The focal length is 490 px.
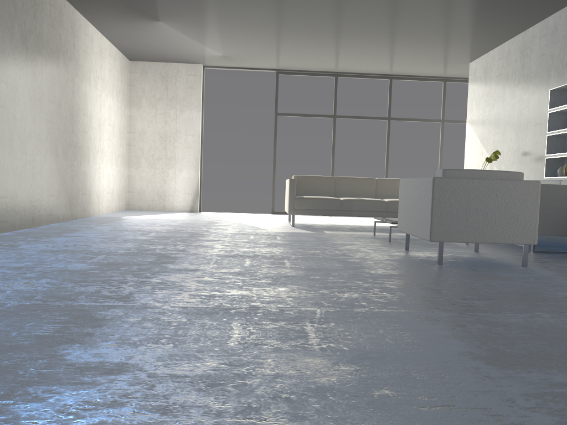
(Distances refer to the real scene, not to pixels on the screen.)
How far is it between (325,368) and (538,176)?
5.18 meters

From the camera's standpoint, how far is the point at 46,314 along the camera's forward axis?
179cm

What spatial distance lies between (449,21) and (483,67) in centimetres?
163

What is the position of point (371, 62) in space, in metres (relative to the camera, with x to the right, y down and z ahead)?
(1.39, -2.37, 7.78)

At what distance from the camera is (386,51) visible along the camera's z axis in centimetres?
713

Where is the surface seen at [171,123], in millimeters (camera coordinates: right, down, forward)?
(-1891, -1508, 8279)

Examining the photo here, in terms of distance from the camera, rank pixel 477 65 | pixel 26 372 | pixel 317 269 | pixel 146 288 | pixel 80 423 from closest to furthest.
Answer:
pixel 80 423
pixel 26 372
pixel 146 288
pixel 317 269
pixel 477 65

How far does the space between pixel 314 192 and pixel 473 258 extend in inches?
126

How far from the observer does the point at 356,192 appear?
6.69 meters

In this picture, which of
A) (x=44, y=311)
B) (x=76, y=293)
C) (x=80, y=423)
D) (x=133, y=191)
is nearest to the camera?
(x=80, y=423)

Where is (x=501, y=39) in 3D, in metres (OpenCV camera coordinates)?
(2.84, -2.25, 6.38)

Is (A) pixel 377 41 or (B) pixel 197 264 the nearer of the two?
(B) pixel 197 264

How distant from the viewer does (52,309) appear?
186 centimetres

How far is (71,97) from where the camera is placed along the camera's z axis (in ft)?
18.8

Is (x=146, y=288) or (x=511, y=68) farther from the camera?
(x=511, y=68)

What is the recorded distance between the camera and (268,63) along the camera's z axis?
807cm

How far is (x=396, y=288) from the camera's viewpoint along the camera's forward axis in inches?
97.5

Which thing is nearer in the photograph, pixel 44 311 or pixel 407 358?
pixel 407 358

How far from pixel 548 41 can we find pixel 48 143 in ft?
18.3

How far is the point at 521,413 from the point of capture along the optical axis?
1.11 metres

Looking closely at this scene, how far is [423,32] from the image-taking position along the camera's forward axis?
6.20 m

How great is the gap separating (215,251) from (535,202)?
7.42 ft

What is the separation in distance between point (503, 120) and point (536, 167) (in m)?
1.07
